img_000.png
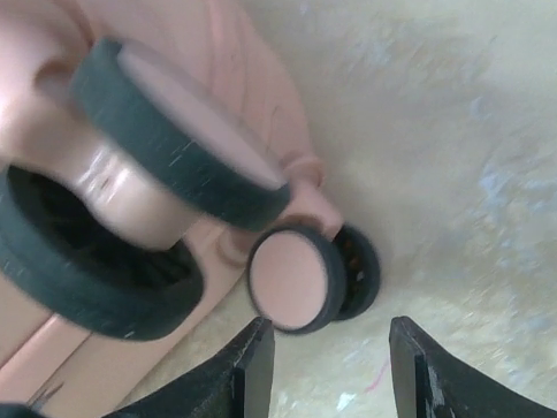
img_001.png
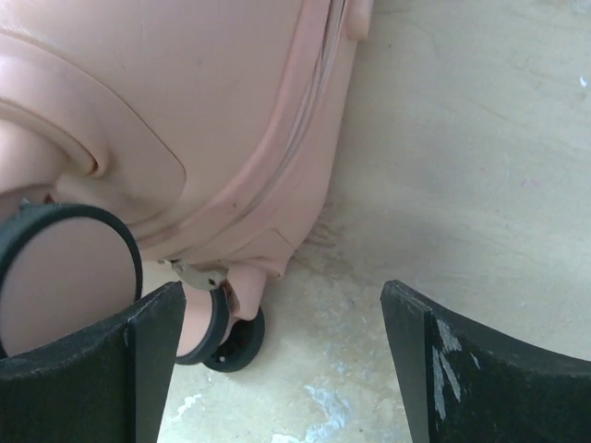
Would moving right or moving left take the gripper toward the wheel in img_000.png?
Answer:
left
